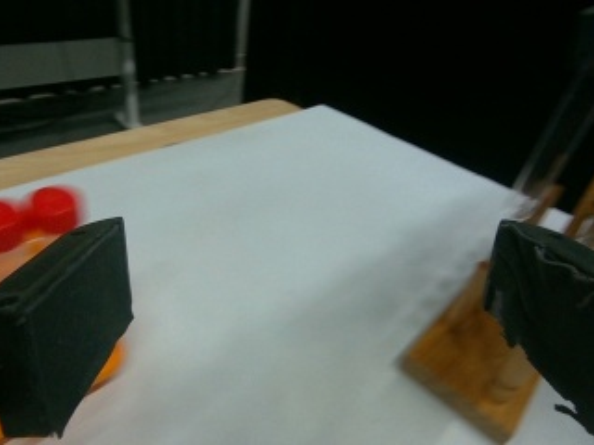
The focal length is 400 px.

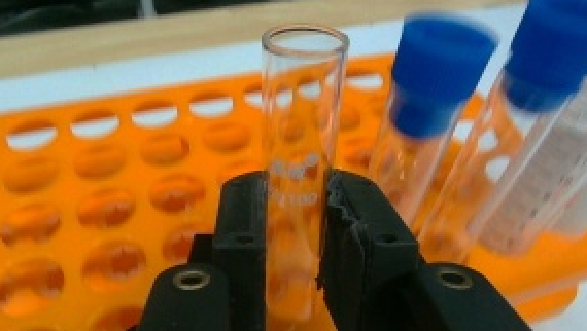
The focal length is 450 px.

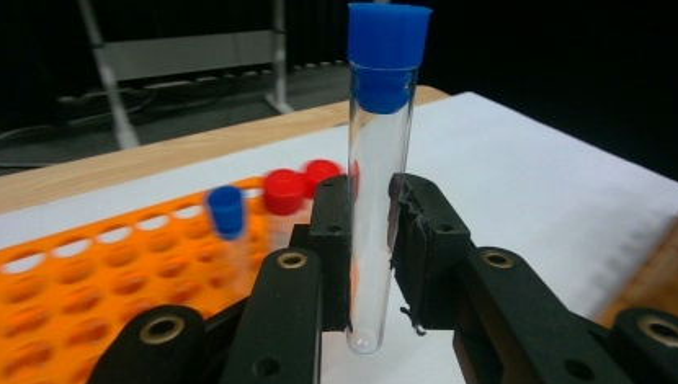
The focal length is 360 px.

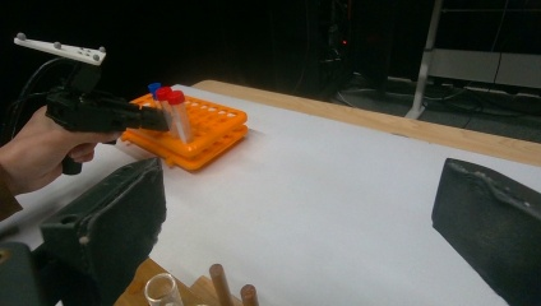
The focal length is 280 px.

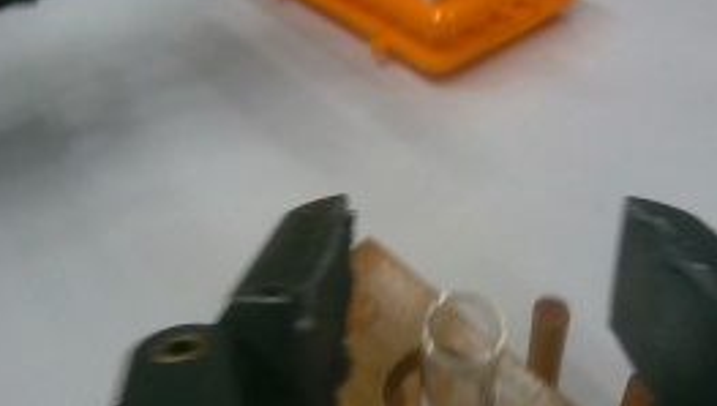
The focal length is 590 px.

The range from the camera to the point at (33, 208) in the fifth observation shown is 13 inches.
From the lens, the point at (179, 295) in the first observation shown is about 11 inches away.
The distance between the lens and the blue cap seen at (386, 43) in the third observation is 2 inches.
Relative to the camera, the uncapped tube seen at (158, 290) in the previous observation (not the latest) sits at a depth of 6 inches.
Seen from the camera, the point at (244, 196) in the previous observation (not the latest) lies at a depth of 14 inches.
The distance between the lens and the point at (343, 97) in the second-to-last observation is 78 inches.
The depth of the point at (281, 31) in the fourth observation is 61 inches.
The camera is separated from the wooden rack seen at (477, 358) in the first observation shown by 10 inches.
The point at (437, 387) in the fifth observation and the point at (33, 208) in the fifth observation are 11 inches apart.
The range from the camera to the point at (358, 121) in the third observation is 3 inches.
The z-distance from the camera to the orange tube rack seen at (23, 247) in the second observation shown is 5 inches.
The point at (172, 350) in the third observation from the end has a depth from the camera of 2 inches.
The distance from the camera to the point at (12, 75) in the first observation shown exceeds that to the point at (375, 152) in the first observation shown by 35 inches.
